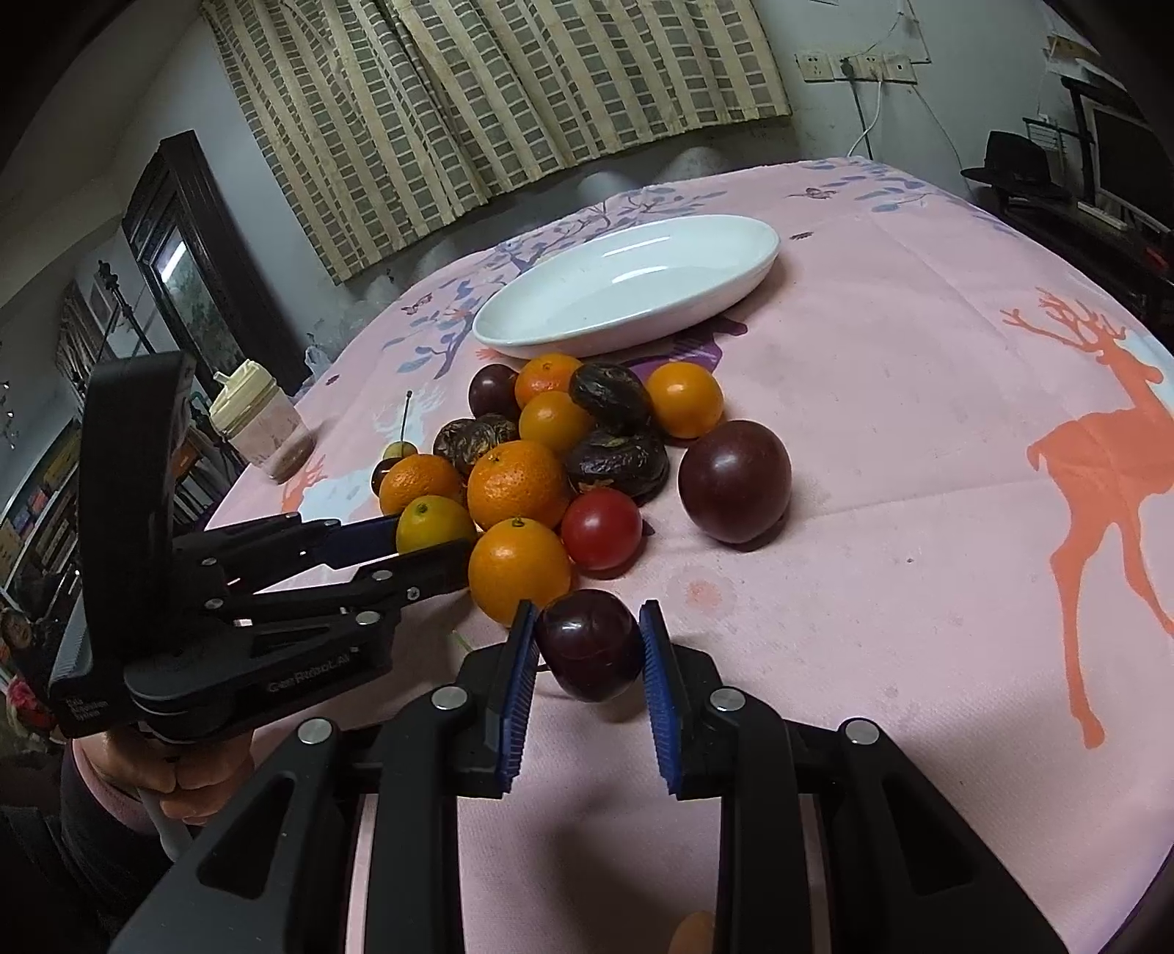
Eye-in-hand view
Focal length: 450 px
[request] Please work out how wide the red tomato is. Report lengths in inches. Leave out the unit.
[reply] 1.1
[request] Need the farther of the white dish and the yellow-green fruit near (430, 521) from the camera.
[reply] white dish
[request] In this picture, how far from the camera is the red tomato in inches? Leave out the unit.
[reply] 6.2
